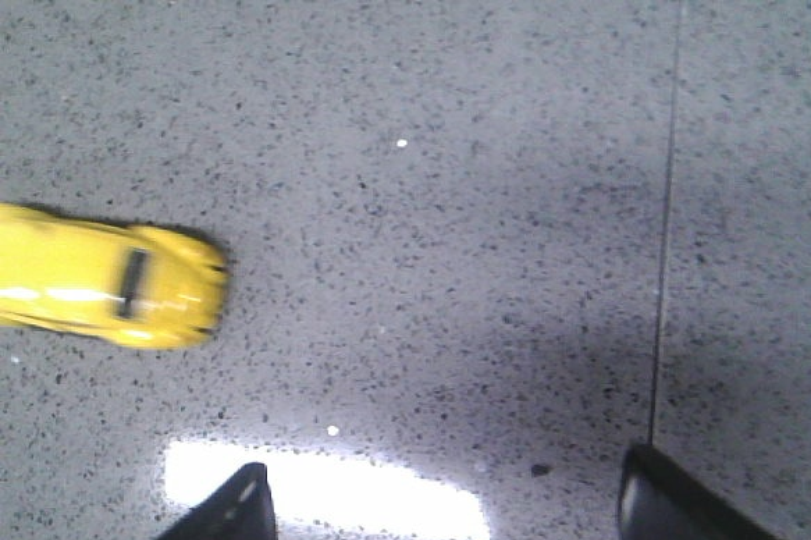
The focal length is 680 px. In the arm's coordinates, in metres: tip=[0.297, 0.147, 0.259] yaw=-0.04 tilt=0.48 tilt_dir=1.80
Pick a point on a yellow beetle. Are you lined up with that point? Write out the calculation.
Yellow beetle: pixel (141, 286)
Spot straight below the gripper: (509, 439)
Gap right in the picture ≈ -0.135 m
Gap up in the picture ≈ 0.061 m
Picture right, in the arm's axes = (cos(yaw), sin(yaw)) = (cos(-0.04), sin(-0.04)) = (0.999, -0.040)
Picture up, in the arm's axes = (-sin(yaw), cos(yaw)) = (0.040, 0.999)
Move = gap right × picture right + gap up × picture up = -0.135 × (0.999, -0.040) + 0.061 × (0.040, 0.999) = (-0.132, 0.066) m
Goal = tip + move = (0.297, 0.147) + (-0.132, 0.066) = (0.165, 0.213) m
Distance to move = √((-0.132)² + 0.066²) = 0.148 m
Lined up (within 0.02 m)? 0.148 ≥ 0.02, so no
